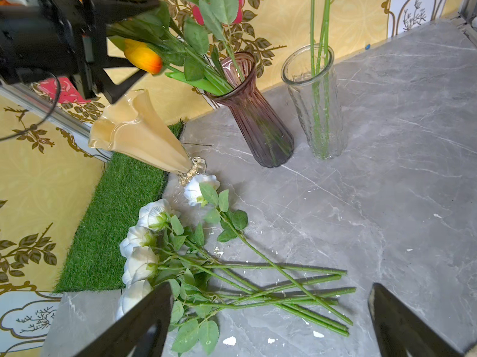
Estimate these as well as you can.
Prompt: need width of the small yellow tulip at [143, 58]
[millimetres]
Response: Roughly 27 mm

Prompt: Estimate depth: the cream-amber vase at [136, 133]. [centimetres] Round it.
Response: Roughly 39 cm

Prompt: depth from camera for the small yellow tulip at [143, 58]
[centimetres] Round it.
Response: Roughly 25 cm

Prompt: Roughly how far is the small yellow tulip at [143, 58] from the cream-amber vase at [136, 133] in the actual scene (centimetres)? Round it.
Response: Roughly 18 cm

